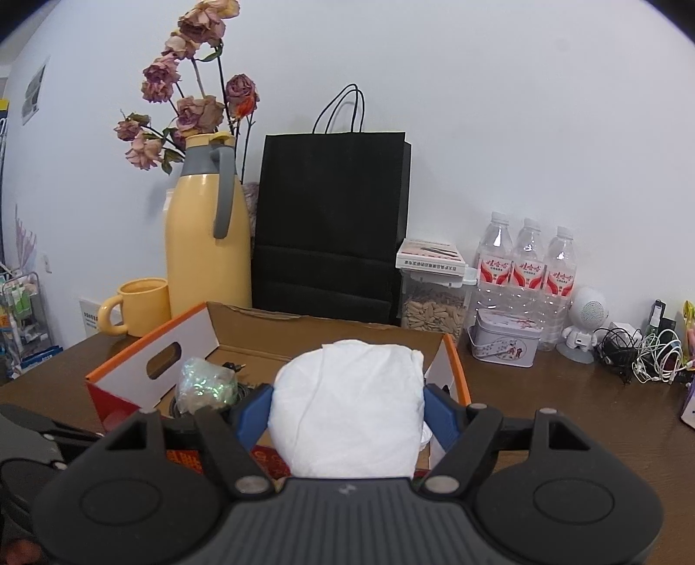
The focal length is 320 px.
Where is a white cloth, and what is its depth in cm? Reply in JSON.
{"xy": [348, 409], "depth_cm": 12.2}
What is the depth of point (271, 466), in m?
0.188
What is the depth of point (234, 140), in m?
0.406
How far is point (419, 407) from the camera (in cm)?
12.5
